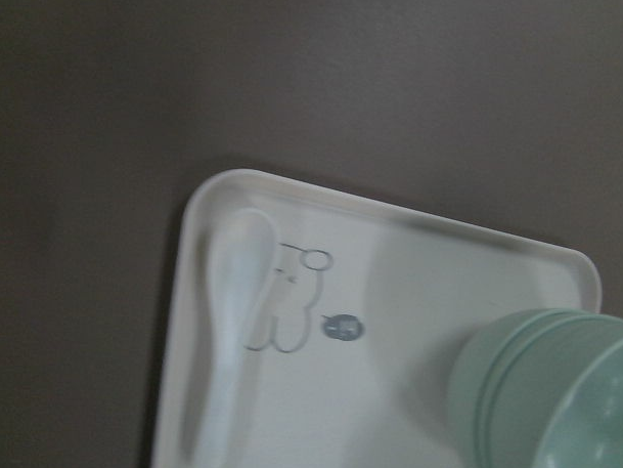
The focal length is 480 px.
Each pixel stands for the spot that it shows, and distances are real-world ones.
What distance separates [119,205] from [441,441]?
249mm

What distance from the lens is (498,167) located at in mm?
335

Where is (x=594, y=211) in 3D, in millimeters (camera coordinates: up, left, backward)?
(17, -217, -365)

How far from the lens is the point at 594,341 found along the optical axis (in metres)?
0.238

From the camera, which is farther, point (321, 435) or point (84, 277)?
point (321, 435)

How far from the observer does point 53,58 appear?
0.238 meters

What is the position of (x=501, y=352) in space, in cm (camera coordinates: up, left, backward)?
(-6.6, -10.6, -26.6)

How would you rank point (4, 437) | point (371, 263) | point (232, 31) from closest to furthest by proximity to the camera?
point (4, 437) → point (232, 31) → point (371, 263)

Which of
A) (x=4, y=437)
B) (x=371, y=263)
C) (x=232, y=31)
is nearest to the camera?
(x=4, y=437)

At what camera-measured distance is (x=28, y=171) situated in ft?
0.766

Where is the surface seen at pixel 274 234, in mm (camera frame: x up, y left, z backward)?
(0, 21, -271)

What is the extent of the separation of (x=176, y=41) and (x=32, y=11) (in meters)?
0.070

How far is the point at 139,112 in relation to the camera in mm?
252

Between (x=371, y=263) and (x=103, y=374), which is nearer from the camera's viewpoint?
(x=103, y=374)

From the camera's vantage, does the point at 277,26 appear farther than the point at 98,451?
Yes

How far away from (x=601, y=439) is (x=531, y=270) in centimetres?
12.1

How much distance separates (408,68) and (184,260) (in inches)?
7.37

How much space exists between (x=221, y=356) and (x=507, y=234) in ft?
0.699

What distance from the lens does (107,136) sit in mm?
246

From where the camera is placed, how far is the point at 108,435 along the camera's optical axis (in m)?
0.246

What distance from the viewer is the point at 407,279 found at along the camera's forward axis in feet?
1.002

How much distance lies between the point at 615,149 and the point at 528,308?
151mm

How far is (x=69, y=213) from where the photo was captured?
0.240 metres
